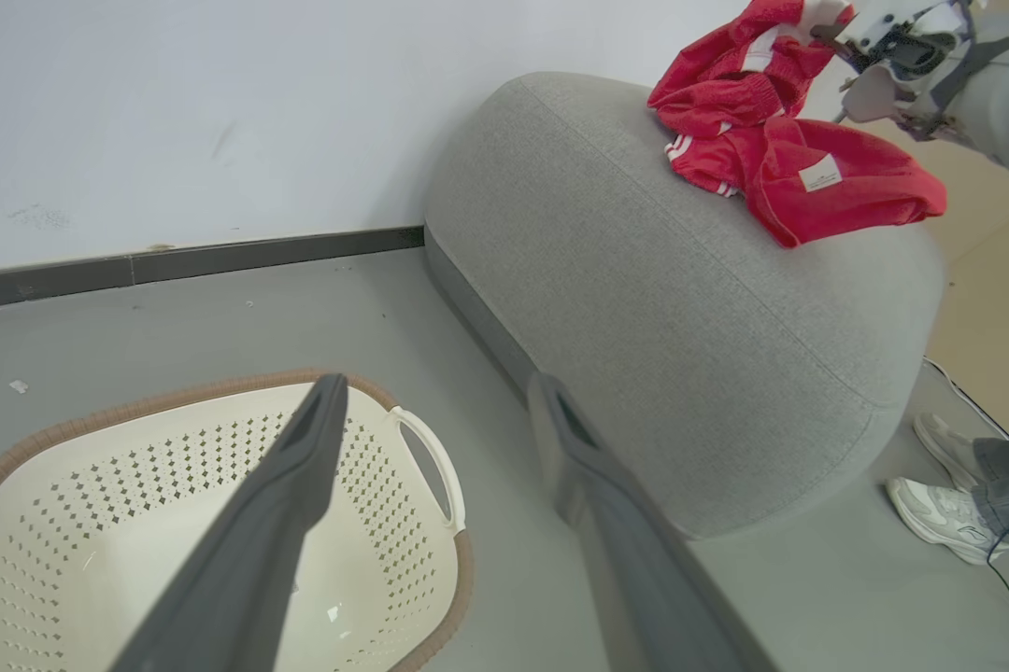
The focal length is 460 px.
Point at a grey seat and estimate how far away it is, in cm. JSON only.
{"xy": [732, 346], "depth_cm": 38.2}
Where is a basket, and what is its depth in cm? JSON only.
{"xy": [93, 505], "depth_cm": 33.2}
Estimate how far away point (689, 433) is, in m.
0.417
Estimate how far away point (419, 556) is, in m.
0.366
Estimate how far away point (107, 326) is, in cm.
49.1
